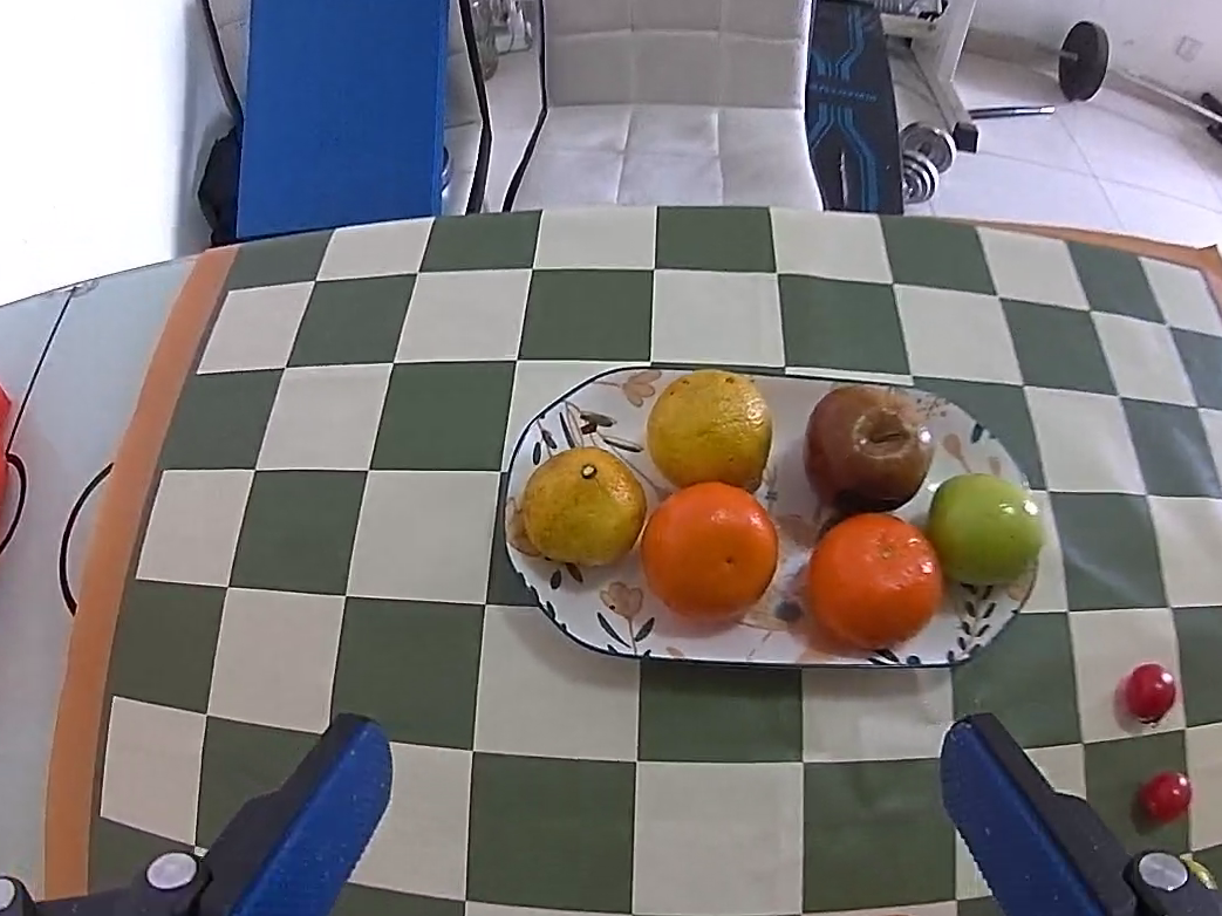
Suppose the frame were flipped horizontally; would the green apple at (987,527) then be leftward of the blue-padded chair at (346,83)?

yes

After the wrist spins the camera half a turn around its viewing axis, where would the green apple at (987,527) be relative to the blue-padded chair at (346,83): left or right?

left

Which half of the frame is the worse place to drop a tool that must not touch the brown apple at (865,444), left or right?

right

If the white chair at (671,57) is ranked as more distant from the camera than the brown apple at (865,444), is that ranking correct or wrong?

correct

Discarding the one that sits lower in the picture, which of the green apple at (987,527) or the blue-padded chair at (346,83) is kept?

the blue-padded chair

